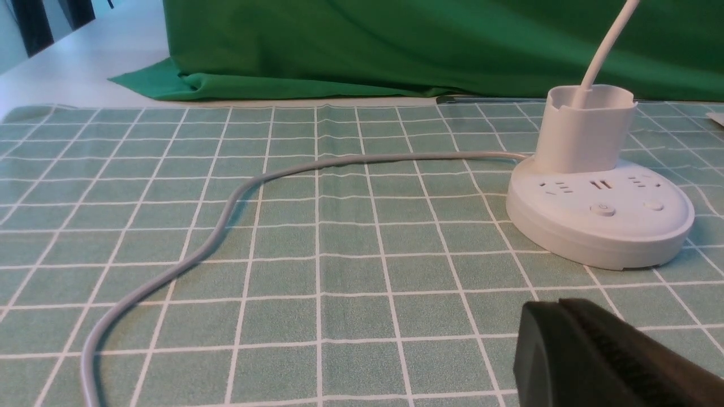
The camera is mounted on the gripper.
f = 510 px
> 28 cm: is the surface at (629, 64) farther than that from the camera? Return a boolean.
True
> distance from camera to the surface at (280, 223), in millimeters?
It's about 398 mm away.
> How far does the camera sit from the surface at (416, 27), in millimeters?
About 593 mm.
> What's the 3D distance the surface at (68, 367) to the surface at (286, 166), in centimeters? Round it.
About 25 cm.
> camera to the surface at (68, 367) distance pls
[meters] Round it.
The depth is 0.28 m.
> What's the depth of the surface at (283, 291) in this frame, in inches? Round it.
Looks like 13 in.
